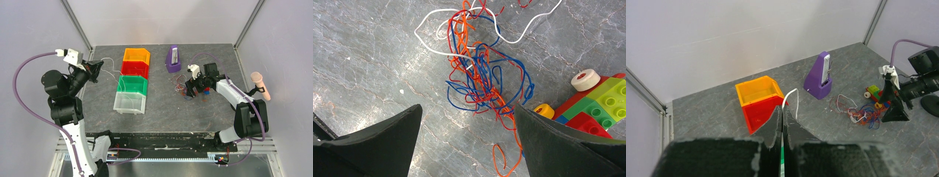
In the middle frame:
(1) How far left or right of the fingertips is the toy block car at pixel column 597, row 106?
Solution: 13.2 centimetres right.
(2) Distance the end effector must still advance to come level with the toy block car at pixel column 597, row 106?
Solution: Looks like 0.5 centimetres.
